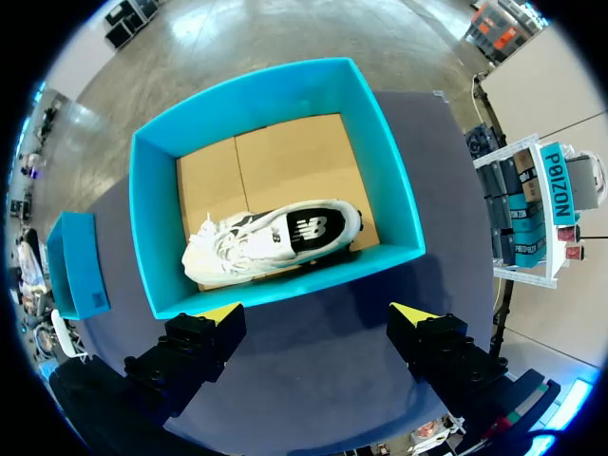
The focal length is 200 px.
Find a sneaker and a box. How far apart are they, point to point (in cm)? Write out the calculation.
Sneaker: pixel (248, 246), depth ≈ 24.2 cm
Box: pixel (283, 163), depth ≈ 34.0 cm
Gap across the image ≈ 14.4 cm
Depth gap = 34.0 − 24.2 = 9.8 cm
Total distance = √(gap across the image² + depth gap²) = √(14.4² + 9.8²) = 17.4 cm
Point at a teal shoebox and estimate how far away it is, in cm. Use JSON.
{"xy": [273, 95], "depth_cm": 25.8}
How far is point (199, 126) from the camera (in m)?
0.266
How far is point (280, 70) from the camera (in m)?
0.210
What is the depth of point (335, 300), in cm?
34.6
